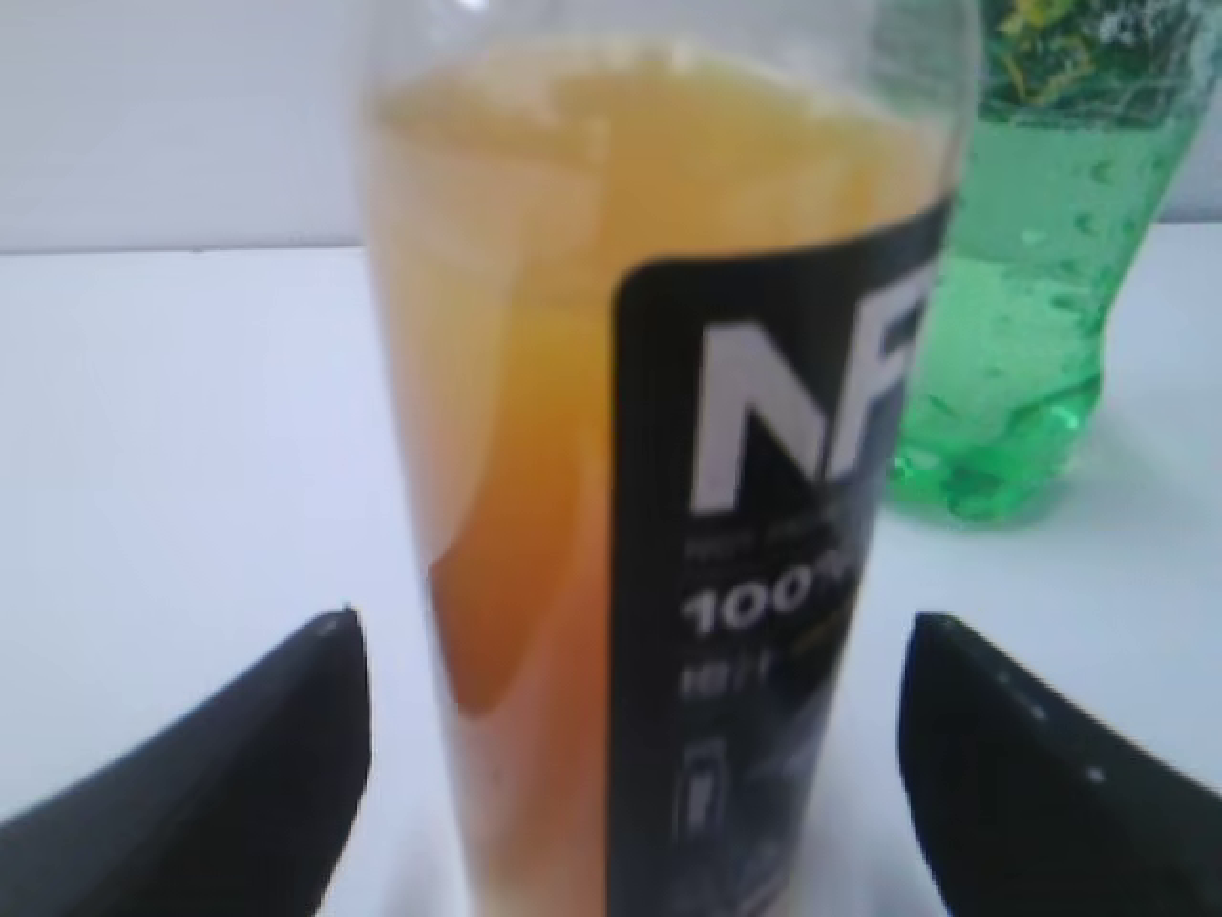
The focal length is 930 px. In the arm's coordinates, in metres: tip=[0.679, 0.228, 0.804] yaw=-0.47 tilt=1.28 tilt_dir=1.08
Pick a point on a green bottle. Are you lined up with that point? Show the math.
Green bottle: at (1096, 85)
Going straight down, the gripper lands at: (610, 876)
Gap right in the image ~ 0.073 m
Gap up in the image ~ 0.084 m
Image right, in the arm's axes = (cos(yaw), sin(yaw)) = (cos(-0.47), sin(-0.47)) = (0.892, -0.453)
Image up, in the arm's axes = (-sin(yaw), cos(yaw)) = (0.453, 0.892)
Move = gap right * image right + gap up * image up = 0.073 * (0.892, -0.453) + 0.084 * (0.453, 0.892) = (0.103, 0.042) m
Goal = tip + move = (0.679, 0.228) + (0.103, 0.042) = (0.782, 0.270) m
Length of the move = sqrt(0.103**2 + 0.042**2) = 0.111 m
Lined up (within 0.02 m)? 0.111 >= 0.02, so no
